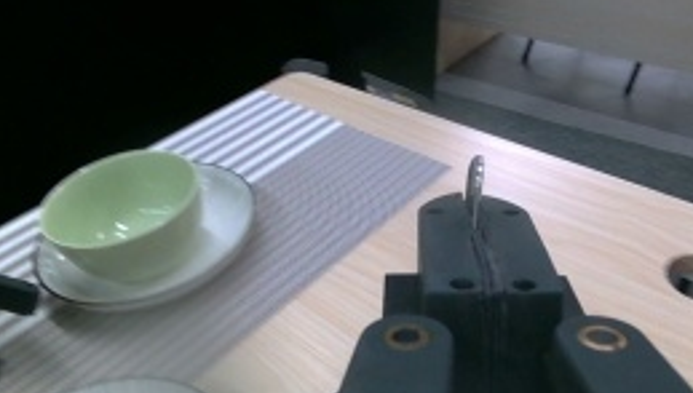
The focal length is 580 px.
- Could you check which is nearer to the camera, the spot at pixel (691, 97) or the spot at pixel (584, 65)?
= spot at pixel (691, 97)
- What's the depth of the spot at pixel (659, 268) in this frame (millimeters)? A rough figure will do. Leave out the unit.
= 425
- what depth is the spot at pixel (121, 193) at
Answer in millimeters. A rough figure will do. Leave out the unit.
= 528
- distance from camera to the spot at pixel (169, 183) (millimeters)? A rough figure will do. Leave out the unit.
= 518
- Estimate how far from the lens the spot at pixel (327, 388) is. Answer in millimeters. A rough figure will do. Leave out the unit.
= 392
